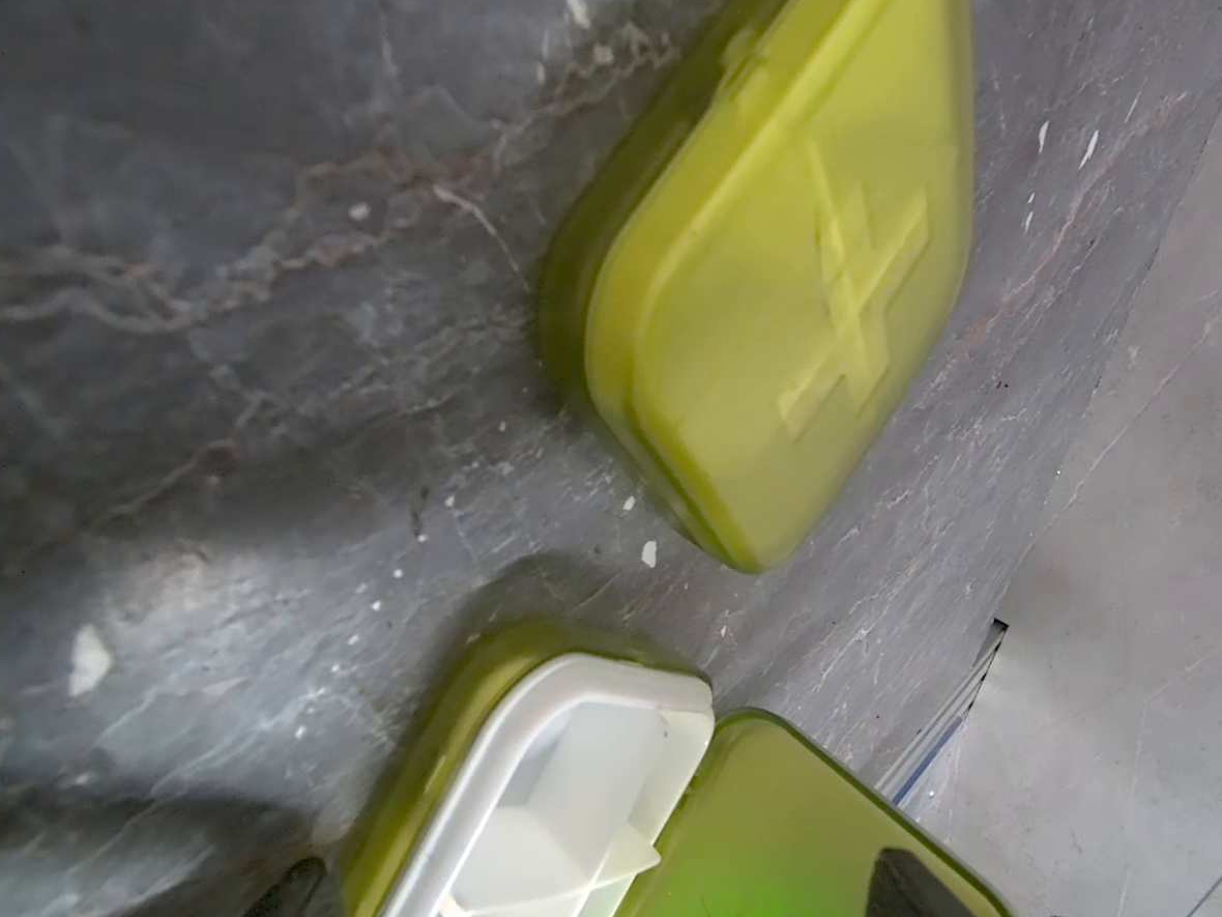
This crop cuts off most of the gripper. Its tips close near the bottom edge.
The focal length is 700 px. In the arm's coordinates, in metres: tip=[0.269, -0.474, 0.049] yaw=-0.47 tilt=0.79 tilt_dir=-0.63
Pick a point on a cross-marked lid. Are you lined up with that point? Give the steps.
Cross-marked lid: at (753, 274)
Where the gripper would land if lowered straight down: (505, 799)
Error right in the picture ≈ 0.032 m
Error up in the picture ≈ 0.071 m
Picture right, in the arm's axes = (cos(yaw), sin(yaw)) = (cos(-0.47), sin(-0.47)) = (0.892, -0.453)
Picture up, in the arm's axes = (-sin(yaw), cos(yaw)) = (0.453, 0.892)
Move = error right × picture right + error up × picture up = 0.032 × (0.892, -0.453) + 0.071 × (0.453, 0.892) = (0.061, 0.049) m
Target = tip + move = (0.269, -0.474) + (0.061, 0.049) = (0.330, -0.425) m
Length of the move = √(0.061² + 0.049²) = 0.078 m
Lined up (within 0.02 m)? 0.078 ≥ 0.02, so no
